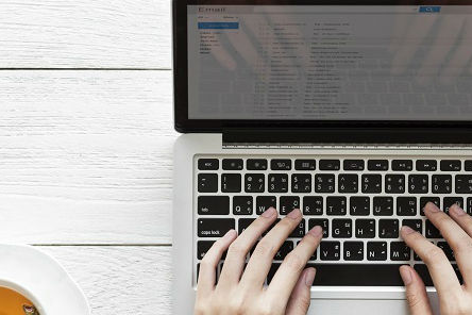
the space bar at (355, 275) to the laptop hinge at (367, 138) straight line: 0.109 metres
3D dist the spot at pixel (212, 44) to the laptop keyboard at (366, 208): 0.196 metres
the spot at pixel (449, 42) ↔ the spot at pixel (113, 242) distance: 0.320 metres
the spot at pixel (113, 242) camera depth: 0.775 metres
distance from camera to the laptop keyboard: 0.723 metres
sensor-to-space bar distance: 0.722 metres
